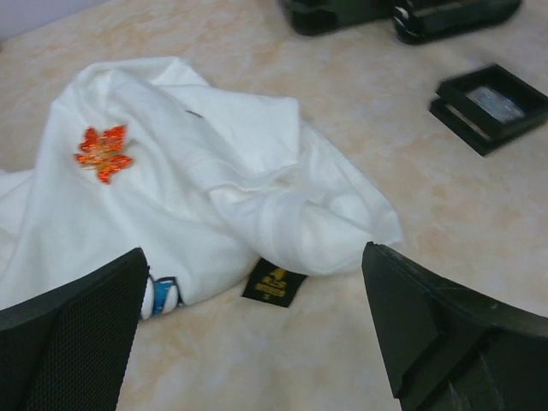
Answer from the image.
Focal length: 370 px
what is distance of point 356,83 to the camera
I need it in centimetres.
37.3 cm

closer one? point 223,202 / point 377,65
point 223,202

I'm trying to tell which is farther from the camera, point 534,288 or point 491,173.
point 491,173

What depth does the camera see point 44,384 at, in centimetres?
7.4 cm

